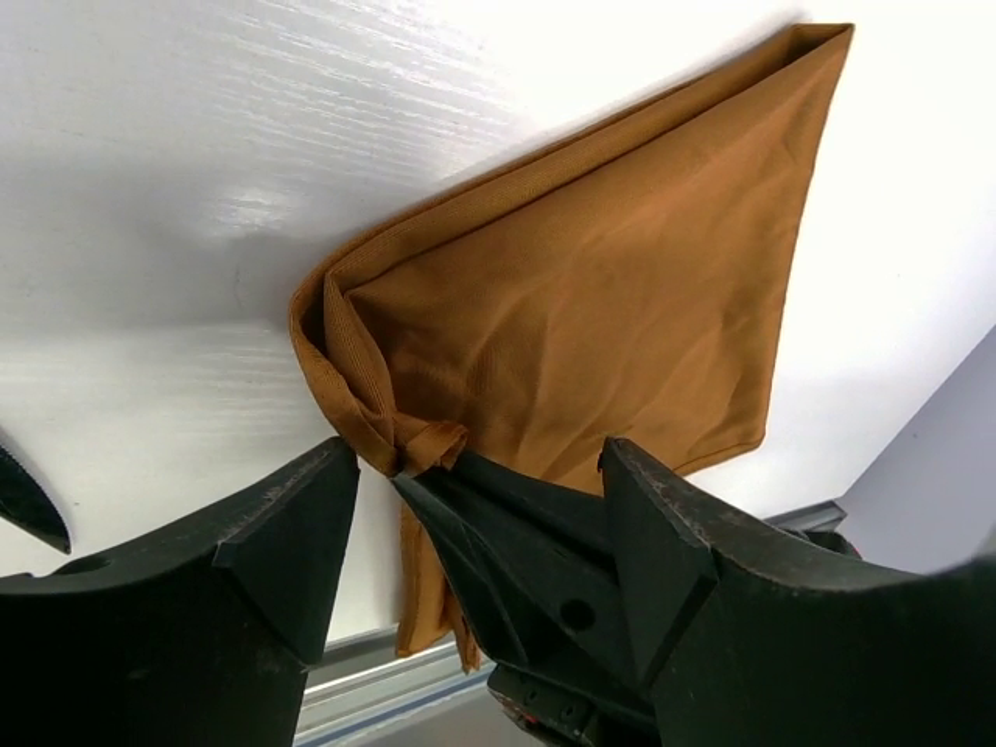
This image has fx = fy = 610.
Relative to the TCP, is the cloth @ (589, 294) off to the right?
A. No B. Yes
B.
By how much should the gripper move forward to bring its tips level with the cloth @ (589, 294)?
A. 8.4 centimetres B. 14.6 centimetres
A.
